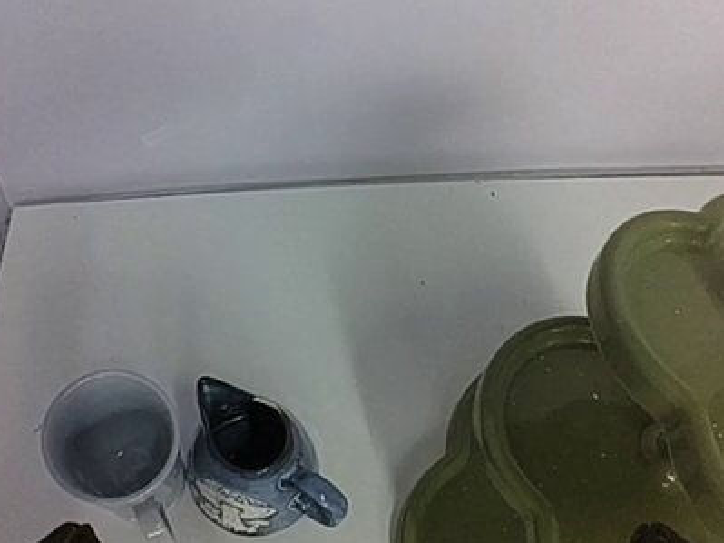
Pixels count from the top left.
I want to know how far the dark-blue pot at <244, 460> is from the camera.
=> roughly 37.8 centimeters
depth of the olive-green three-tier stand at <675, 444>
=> roughly 20.5 centimeters
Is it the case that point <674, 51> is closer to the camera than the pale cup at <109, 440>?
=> no
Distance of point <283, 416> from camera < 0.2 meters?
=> no
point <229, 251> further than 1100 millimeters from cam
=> no
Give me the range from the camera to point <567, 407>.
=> roughly 34.4 centimeters
